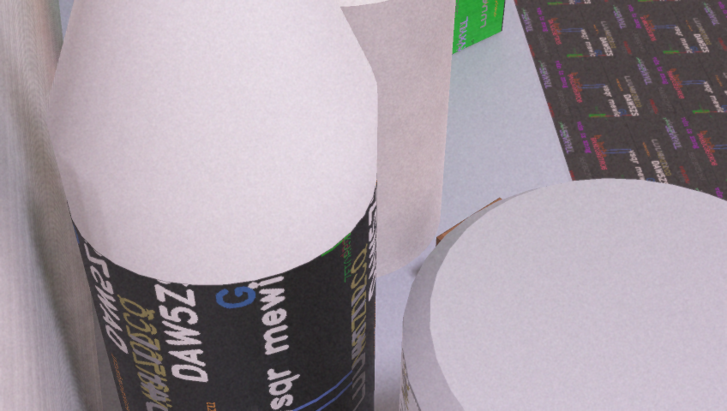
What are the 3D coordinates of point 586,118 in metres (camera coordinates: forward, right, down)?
(1.860, 0.406, -0.158)

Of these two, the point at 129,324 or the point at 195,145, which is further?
the point at 129,324

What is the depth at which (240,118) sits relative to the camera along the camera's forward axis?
14.9 cm

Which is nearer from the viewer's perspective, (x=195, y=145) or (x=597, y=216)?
(x=195, y=145)

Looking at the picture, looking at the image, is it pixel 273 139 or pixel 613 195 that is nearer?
pixel 273 139

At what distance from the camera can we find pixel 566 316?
6.06 inches

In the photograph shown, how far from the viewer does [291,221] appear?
0.160m

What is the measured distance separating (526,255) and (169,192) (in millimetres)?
57

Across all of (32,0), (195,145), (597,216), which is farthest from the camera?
(32,0)

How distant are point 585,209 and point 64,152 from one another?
3.35 inches

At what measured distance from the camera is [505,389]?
0.473 feet

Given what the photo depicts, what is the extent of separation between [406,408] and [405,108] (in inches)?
5.12

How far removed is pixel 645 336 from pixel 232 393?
0.074 metres

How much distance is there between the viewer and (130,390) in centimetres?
19.6

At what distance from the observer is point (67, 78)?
15.7 centimetres

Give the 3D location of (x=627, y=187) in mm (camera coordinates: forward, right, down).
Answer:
(175, 45, -3)

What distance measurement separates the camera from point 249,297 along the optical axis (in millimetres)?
168

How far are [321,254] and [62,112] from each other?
0.154 feet

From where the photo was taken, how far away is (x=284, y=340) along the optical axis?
6.99 inches

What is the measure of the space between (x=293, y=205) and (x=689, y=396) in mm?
64

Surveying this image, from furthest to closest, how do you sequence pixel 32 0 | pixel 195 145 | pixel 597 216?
pixel 32 0
pixel 597 216
pixel 195 145

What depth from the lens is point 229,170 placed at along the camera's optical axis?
151 mm

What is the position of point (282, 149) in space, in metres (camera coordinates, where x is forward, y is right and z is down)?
(0.153, -0.012, -0.008)
